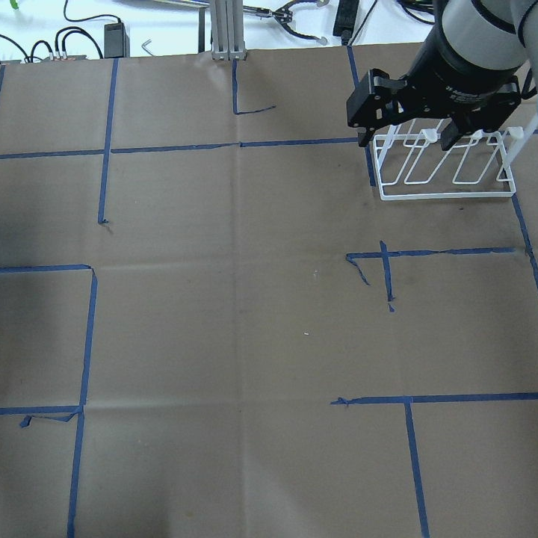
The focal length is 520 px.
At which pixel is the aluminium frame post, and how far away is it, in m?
(228, 24), 0.993 m
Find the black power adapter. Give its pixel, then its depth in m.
(117, 42), 1.198 m
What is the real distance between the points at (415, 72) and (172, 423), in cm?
57.2
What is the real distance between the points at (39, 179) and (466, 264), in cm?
77.4
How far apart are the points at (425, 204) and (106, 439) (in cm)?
65.4
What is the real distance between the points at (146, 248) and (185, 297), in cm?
11.8
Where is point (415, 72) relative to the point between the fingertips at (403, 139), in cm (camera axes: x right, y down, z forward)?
-3.1, -2.6, -12.3
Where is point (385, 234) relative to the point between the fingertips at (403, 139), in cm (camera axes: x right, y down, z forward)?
7.9, 8.2, 32.3
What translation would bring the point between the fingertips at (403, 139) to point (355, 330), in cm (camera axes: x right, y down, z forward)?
1.1, 23.9, 25.4
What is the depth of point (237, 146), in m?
0.984
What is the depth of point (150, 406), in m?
0.795
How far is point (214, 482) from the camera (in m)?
0.743
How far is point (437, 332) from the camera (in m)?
0.817
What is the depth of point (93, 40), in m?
1.206
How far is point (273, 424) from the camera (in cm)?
77.0
